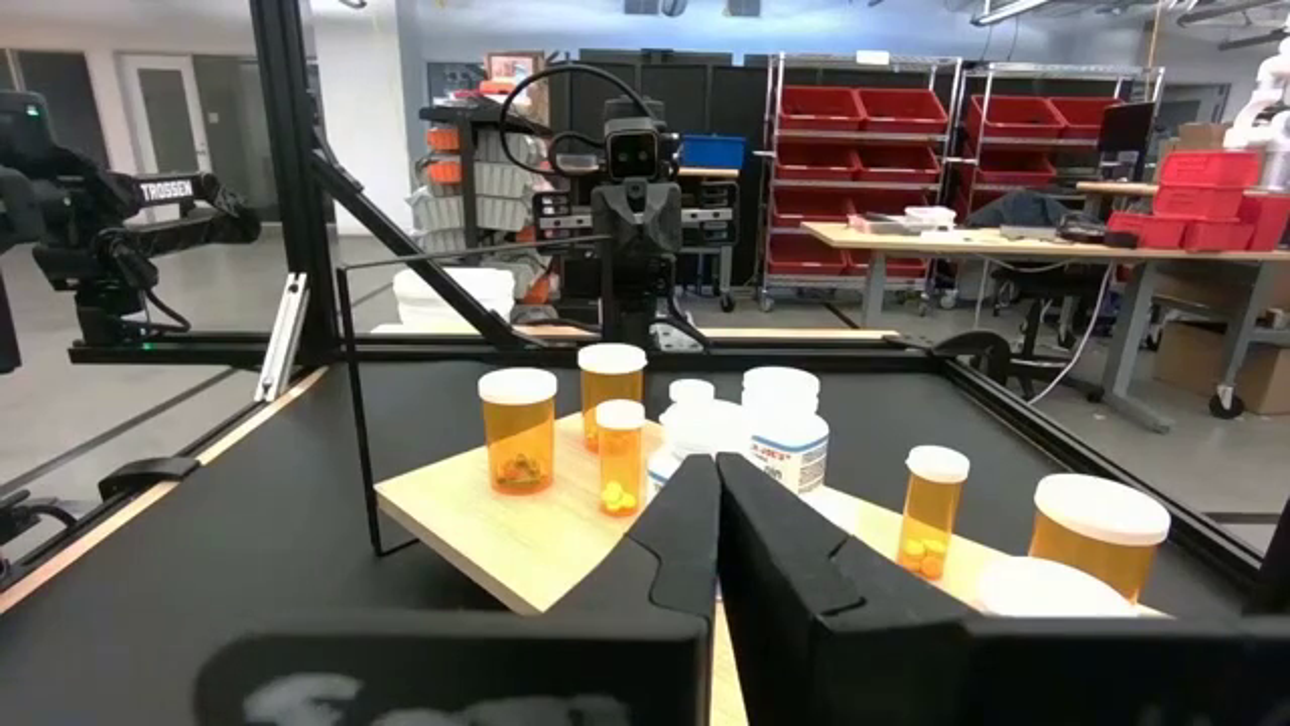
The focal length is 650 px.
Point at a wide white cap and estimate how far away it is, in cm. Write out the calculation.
Position in the image: (1028, 585)
Opposite edges: (978, 586), (1109, 586)
Apparent span = 1109 - 978 = 131 px
True span ≈ 4.0 cm
Distance = focal length · true span / apparent span = 650 · 4.0 / 131 = 19.8 cm
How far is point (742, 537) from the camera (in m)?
0.082
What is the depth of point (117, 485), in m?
0.482
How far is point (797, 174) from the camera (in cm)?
448.3
